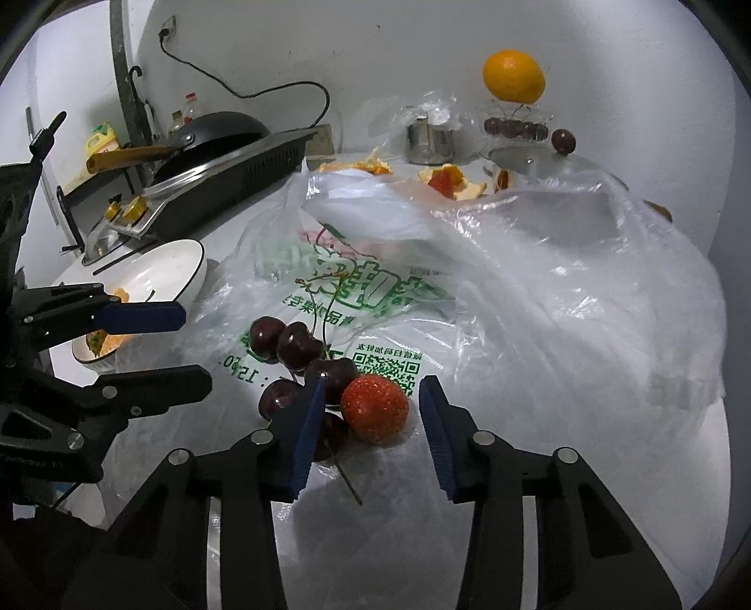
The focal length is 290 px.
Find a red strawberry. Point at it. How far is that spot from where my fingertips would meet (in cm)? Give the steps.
Where the fingertips would meet: pixel (374, 386), depth ≈ 12.9 cm
Red strawberry: pixel (374, 407), depth ≈ 11.6 cm
Ahead = object depth − fingertip depth = 11.6 − 12.9 = -1.3 cm
Right of the fingertips ≈ 0.0 cm
Down from the fingertips ≈ 0.6 cm
Straight-line distance = √(ahead² + right² + down²) = √((-1.3)² + 0.0² + 0.6²) = 1.4 cm
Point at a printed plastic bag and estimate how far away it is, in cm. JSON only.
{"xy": [516, 291], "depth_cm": 12.2}
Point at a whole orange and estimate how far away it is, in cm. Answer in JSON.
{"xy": [513, 78], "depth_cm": 26.2}
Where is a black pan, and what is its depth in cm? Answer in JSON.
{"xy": [210, 136], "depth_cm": 42.6}
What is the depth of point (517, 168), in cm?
23.7
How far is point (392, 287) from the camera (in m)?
0.209
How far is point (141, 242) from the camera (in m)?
0.409
